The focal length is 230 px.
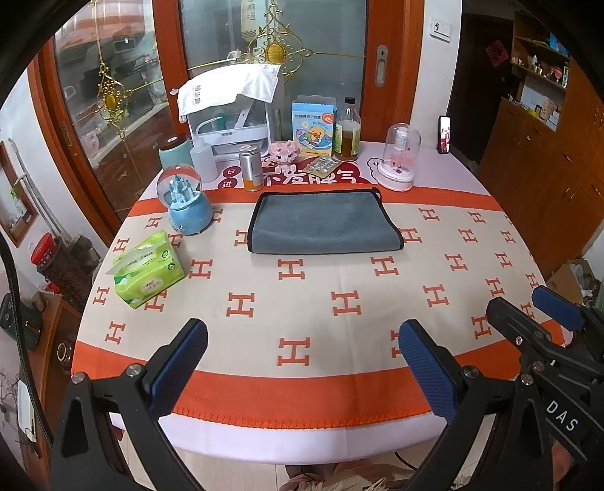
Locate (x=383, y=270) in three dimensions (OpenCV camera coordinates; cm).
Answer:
(15.2, 2.8, 40.9)

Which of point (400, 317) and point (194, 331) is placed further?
point (400, 317)

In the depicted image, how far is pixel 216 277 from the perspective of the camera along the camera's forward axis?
1.327ft

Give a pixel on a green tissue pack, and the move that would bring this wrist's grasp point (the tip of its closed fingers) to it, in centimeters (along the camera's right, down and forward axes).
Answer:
(149, 270), offset (-26.3, -0.9, 21.3)

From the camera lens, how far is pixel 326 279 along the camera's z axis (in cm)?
39.9

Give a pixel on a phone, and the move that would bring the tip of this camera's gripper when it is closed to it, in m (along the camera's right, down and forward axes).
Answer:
(444,134), offset (0.560, -0.508, 0.559)

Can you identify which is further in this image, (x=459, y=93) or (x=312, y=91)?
(x=459, y=93)

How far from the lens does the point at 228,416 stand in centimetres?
25.8

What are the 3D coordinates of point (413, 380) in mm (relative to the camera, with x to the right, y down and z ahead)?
(169, 187, 282)

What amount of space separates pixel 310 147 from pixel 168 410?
2.345 ft

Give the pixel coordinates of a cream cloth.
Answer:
(340, 287)

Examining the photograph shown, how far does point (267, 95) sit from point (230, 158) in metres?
0.252

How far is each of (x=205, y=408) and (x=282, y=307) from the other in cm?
20.5

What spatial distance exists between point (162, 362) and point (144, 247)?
387 mm

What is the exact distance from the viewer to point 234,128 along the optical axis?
0.579 metres

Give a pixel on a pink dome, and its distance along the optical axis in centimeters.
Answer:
(400, 159), 51.3 centimeters

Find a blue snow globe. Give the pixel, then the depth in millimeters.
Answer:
(187, 200), 430 millimeters

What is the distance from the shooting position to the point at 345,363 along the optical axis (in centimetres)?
30.8

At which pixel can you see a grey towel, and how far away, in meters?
[324,222], 0.470 meters

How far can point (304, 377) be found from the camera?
0.298 m

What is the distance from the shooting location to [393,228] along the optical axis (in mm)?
443

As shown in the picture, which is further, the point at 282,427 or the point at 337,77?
the point at 337,77

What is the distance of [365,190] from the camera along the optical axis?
1.723 ft
